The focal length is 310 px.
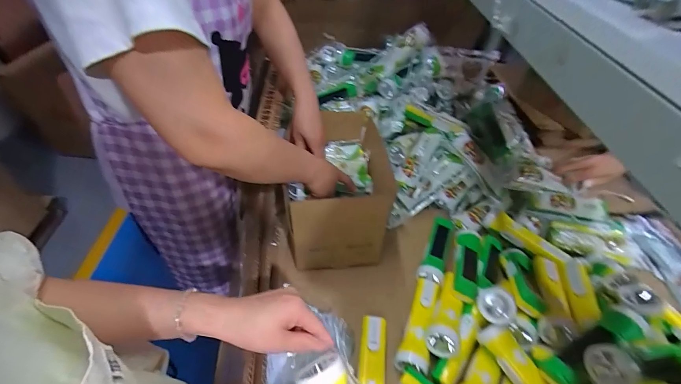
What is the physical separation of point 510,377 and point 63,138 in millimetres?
1953

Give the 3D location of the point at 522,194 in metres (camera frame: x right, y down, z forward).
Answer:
(0.396, 0.006, 0.678)

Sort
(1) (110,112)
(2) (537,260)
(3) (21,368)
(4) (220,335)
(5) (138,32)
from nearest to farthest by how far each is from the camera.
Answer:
(3) (21,368)
(5) (138,32)
(4) (220,335)
(1) (110,112)
(2) (537,260)

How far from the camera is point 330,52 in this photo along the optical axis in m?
0.910

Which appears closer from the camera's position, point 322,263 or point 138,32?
point 138,32

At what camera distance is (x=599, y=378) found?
0.400 metres

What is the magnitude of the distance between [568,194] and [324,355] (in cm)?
62.1

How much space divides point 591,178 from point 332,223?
0.589m

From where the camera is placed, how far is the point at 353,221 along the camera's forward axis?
530 millimetres

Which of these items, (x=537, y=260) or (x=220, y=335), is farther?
(x=537, y=260)

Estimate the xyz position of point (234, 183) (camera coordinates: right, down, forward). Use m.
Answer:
(-0.207, -0.017, 0.607)

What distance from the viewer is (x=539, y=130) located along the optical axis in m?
0.912

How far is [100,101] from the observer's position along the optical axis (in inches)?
16.03

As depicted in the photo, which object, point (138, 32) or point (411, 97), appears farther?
point (411, 97)

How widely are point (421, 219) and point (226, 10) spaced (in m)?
0.572

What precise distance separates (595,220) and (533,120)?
34.3cm

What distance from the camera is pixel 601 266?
58.8 cm

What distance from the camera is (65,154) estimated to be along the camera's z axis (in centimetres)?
152.0

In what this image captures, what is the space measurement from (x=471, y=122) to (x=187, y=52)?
2.199 ft

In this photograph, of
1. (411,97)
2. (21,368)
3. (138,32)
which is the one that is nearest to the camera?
(21,368)

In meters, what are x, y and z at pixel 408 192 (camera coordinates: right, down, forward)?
(0.158, 0.002, 0.729)

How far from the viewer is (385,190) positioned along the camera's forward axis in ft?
1.664

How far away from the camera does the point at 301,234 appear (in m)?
0.532
